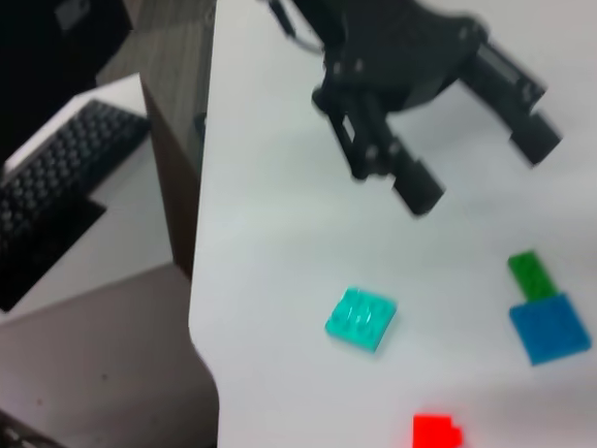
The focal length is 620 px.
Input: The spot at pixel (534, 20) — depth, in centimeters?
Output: 47.5 cm
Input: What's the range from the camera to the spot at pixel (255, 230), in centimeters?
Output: 42.1 cm
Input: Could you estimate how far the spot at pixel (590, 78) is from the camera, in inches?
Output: 16.7 in
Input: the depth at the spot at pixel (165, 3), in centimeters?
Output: 197.5 cm
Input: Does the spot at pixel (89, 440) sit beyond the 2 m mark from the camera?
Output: no
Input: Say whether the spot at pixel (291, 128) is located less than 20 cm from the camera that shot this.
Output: no
